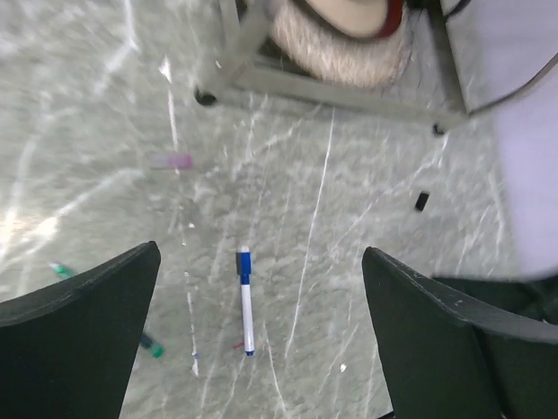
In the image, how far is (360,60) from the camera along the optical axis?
0.431m

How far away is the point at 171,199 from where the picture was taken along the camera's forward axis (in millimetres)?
341

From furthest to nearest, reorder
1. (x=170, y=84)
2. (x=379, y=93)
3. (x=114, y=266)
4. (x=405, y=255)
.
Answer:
(x=405, y=255) > (x=379, y=93) > (x=170, y=84) > (x=114, y=266)

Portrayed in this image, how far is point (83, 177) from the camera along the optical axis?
306 millimetres

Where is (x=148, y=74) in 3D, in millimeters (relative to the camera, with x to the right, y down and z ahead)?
(-130, -135, 348)

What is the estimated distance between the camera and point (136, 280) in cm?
12.4

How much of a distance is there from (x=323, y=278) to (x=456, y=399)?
1.135ft

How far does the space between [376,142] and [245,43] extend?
0.273 metres

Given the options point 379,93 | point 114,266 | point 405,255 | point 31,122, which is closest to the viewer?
point 114,266

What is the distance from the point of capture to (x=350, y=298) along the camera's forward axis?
433 millimetres

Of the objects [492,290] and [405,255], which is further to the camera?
[405,255]

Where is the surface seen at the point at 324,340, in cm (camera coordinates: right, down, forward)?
(5.3, 15.1, 40.5)

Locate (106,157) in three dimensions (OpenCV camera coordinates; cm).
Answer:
(-15.7, -4.7, 31.8)

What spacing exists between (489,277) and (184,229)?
20.12 inches

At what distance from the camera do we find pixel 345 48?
42.1 cm

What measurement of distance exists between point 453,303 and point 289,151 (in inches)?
13.63

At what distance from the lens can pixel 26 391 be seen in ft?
0.234

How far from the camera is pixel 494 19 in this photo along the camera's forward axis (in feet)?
2.257

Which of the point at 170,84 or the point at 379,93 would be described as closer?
the point at 170,84

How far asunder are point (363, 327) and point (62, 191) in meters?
0.361

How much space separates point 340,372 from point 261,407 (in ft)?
0.343

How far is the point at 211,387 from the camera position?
0.334 m

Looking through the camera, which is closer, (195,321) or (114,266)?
(114,266)
